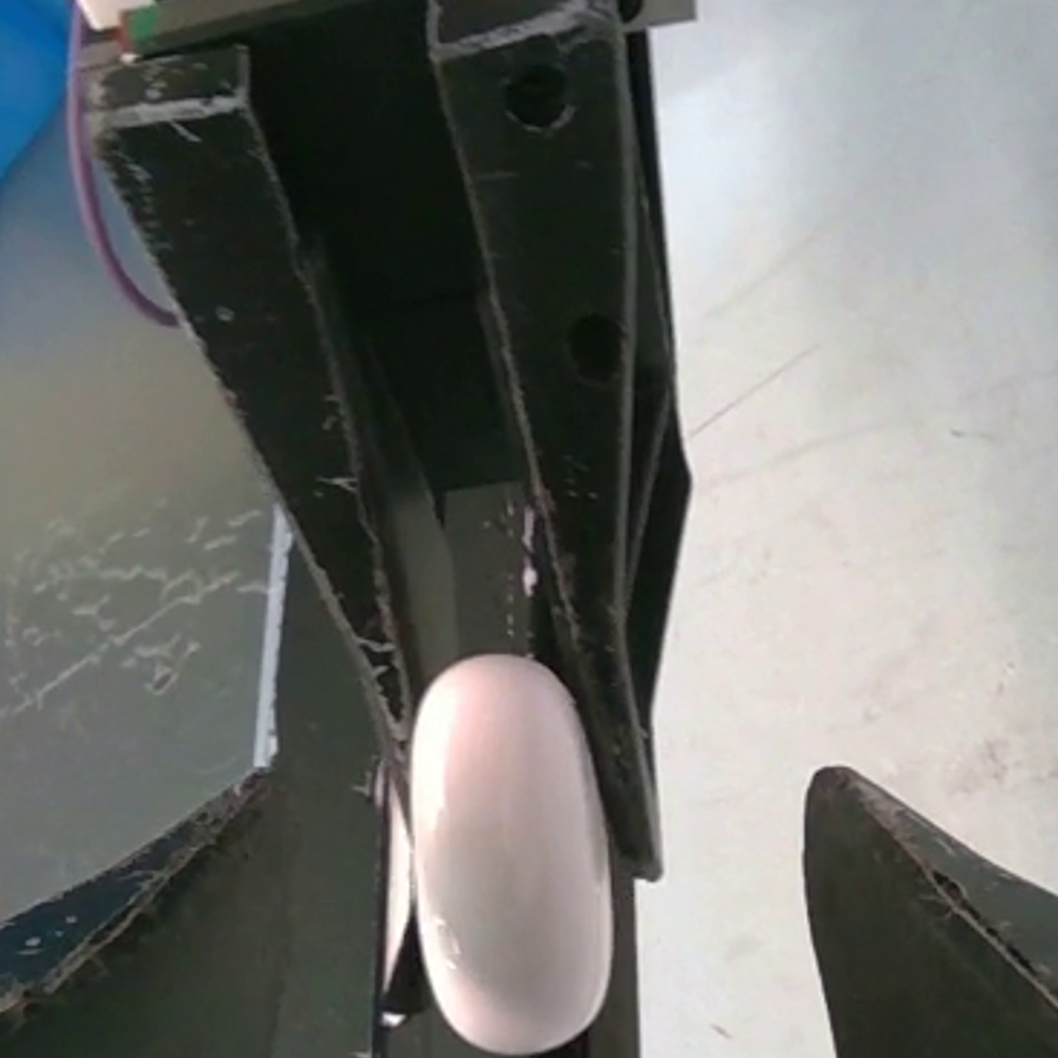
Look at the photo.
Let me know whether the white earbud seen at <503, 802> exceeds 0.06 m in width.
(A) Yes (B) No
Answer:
B
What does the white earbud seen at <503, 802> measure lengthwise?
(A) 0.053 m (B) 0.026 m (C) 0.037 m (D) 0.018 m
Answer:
A
